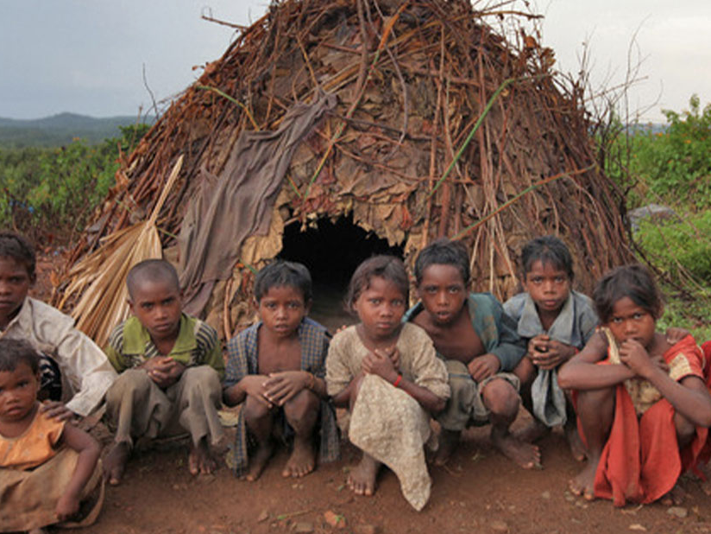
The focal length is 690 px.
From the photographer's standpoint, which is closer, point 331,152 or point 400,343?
point 400,343

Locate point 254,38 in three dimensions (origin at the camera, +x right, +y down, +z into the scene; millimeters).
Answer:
(-711, -1605, 4860)

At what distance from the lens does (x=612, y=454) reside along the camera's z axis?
2.66 metres

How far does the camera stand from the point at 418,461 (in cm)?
272

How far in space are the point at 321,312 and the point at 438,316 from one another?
2.89m

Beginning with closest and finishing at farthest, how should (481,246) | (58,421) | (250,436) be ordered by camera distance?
1. (58,421)
2. (250,436)
3. (481,246)

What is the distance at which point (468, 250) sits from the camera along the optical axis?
4.17 meters

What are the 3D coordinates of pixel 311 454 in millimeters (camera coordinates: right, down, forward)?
(-196, 845, 3116)

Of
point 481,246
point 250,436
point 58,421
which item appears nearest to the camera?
point 58,421

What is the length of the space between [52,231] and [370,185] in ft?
18.7

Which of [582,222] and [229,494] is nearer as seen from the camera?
[229,494]

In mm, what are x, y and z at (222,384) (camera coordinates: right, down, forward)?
(-601, 532, 3128)

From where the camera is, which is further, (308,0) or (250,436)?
(308,0)

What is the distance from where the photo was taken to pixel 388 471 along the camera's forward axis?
3.04 metres

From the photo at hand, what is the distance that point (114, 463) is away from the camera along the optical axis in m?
3.08

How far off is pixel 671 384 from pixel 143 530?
209 cm

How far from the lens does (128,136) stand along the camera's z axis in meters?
8.63

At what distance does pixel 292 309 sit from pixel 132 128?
21.4ft

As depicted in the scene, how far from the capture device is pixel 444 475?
3024mm

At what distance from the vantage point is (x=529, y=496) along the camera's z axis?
283 centimetres

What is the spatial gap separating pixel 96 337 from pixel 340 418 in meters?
1.67

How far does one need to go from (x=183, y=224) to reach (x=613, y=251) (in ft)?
9.32

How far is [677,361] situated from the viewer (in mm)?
2611
